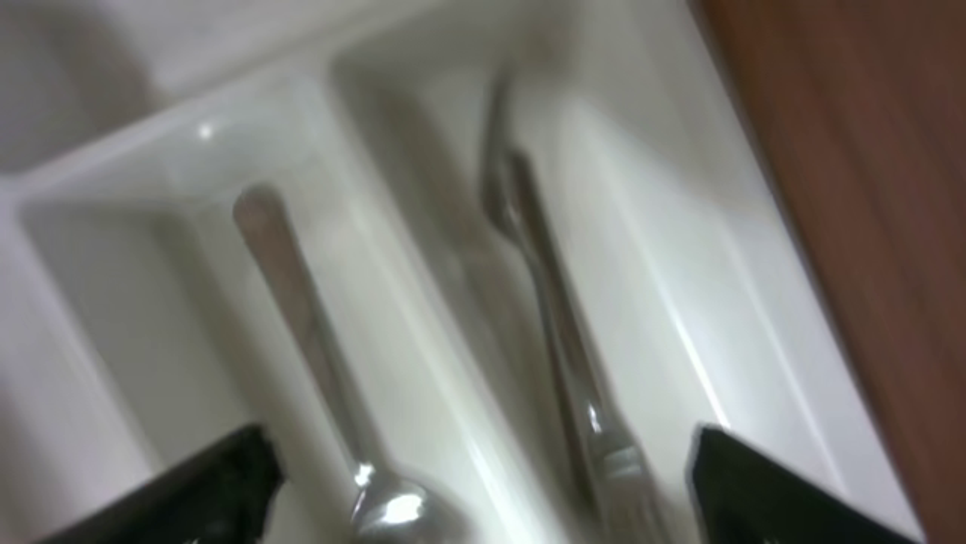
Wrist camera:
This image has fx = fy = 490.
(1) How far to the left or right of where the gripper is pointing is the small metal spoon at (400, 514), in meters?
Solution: 0.033 to the left
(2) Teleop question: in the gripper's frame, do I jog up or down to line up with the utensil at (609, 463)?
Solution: down
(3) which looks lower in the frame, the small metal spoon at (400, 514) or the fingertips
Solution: The small metal spoon at (400, 514).
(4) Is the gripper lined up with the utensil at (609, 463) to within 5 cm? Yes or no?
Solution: No.
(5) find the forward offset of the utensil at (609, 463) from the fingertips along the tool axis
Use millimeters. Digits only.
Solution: 87
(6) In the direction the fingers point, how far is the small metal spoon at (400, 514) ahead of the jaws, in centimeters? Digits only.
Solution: 7.2
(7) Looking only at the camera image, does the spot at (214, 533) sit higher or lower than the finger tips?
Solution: Lower.
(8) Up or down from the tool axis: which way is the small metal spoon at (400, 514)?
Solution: down
